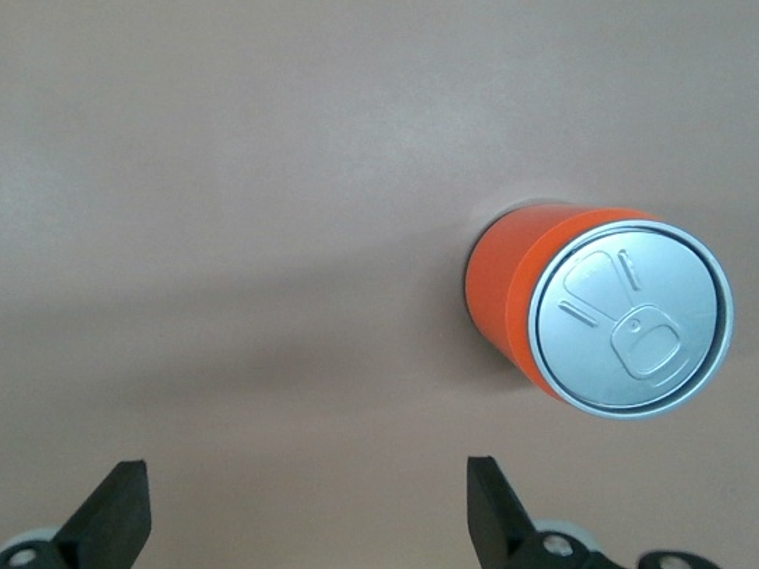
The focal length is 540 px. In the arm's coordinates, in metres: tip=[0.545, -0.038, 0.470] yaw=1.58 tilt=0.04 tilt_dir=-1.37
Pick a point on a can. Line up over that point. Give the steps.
Can: at (607, 302)
Spot straight below the gripper: (346, 270)
Gap right in the picture ≈ 0.215 m
Gap up in the picture ≈ -0.002 m
Picture right, in the arm's axes = (cos(yaw), sin(yaw)) = (cos(1.58), sin(1.58)) = (-0.009, 1.000)
Picture up, in the arm's axes = (-sin(yaw), cos(yaw)) = (-1.000, -0.009)
Move = gap right × picture right + gap up × picture up = 0.215 × (-0.009, 1.000) + (-0.002) × (-1.000, -0.009) = (0.000, 0.215) m
New position = tip + move = (0.545, -0.038) + (0.000, 0.215) = (0.545, 0.177) m
Distance to move = √(0.000² + 0.215²) = 0.215 m
Lined up before moving (within 0.02 m)? 0.215 ≥ 0.02, so no
